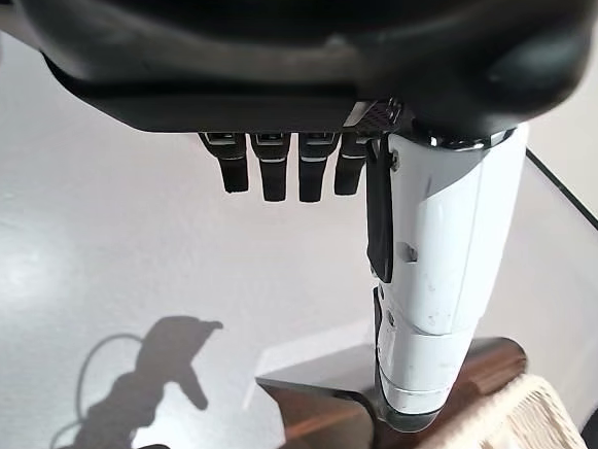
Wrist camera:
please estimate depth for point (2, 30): From the viewpoint of this photo, point (2, 30) is 83.8 cm away.
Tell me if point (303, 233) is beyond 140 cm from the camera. no
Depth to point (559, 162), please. The camera's distance to point (559, 162) comes out to 159.9 cm.
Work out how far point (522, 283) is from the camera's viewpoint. From where the picture was taken, point (522, 283) is about 117.2 cm away.
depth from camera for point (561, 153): Point (561, 153) appears at a camera distance of 157.8 cm.
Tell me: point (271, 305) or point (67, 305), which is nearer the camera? Comparing point (271, 305) and point (67, 305), the smaller distance from the camera belongs to point (67, 305).
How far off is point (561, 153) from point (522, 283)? The actual distance between point (522, 283) and point (561, 153) is close to 81.6 cm.
